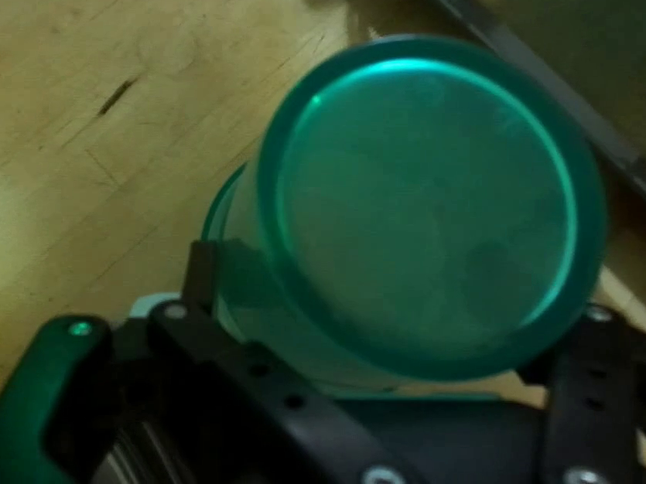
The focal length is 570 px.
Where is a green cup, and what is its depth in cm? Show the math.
Position in the image: (405, 223)
Endpoints: (269, 126), (562, 333)
Size in the image = √((562 − 269)² + (333 − 126)²) = 359 px
Real size ≈ 6.3 cm
Depth = focal length × real size / size in the image = 570 × 6.3 / 359 = 10.0 cm
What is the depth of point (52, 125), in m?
0.248
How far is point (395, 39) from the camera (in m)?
0.107
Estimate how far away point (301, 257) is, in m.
0.101
